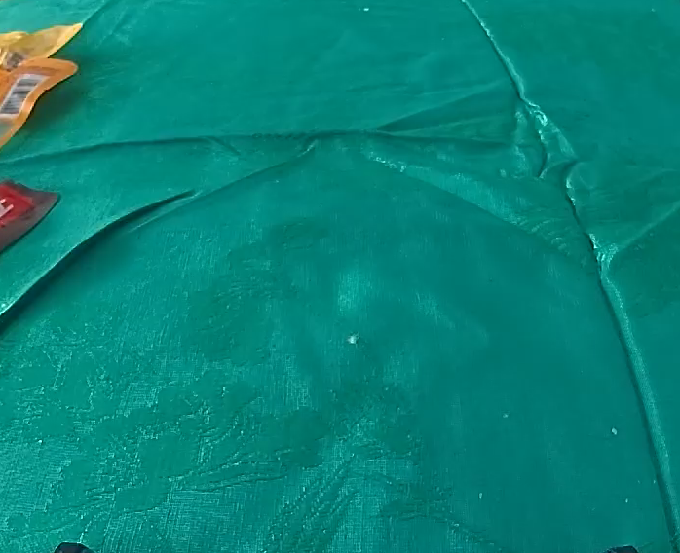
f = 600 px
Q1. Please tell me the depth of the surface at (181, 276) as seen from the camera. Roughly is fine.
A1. 17 centimetres

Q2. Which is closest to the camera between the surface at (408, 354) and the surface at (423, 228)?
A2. the surface at (408, 354)

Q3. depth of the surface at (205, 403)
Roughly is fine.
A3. 14 centimetres

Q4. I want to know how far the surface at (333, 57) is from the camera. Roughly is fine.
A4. 29 centimetres

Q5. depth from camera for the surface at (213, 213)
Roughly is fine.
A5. 19 centimetres

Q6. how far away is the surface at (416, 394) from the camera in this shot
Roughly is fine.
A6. 14 centimetres

